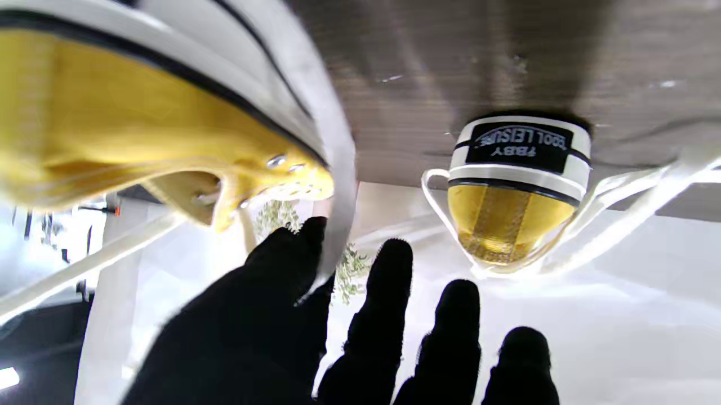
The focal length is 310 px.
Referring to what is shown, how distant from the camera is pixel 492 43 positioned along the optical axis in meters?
0.084

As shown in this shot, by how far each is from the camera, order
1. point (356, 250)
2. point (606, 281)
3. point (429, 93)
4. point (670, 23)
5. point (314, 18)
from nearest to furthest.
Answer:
point (670, 23) < point (314, 18) < point (429, 93) < point (606, 281) < point (356, 250)

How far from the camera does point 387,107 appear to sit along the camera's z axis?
0.496ft

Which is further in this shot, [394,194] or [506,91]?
[394,194]

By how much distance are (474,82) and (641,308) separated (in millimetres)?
427

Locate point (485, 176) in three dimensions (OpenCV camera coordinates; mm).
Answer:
(61, -19, 137)

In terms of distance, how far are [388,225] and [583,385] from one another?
32.4 centimetres

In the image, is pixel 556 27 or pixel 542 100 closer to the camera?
pixel 556 27

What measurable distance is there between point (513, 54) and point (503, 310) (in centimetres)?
41.4

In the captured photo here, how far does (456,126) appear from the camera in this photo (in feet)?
0.523

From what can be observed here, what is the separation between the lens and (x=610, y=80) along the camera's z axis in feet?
0.299

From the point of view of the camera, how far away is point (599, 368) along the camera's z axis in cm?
37.2

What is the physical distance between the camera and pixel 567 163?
12.6cm

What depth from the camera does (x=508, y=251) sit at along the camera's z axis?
142 mm

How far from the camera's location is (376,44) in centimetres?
9.6

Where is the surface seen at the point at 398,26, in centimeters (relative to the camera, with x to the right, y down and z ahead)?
(1.4, -5.3, 8.4)

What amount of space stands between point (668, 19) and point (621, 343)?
0.445 metres
